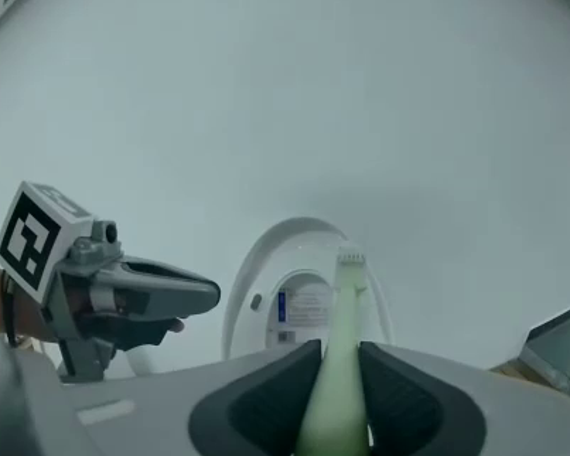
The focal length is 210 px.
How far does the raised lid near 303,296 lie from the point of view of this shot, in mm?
About 507 millimeters.
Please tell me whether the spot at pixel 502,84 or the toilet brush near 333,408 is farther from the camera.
That's the spot at pixel 502,84.
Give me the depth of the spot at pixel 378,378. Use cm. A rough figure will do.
It's about 8 centimeters away.
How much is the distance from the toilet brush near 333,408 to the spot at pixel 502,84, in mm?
About 993 millimeters apart.
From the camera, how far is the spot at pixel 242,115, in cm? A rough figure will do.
The spot at pixel 242,115 sits about 53 centimeters away.
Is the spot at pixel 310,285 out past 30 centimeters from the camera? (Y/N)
Y
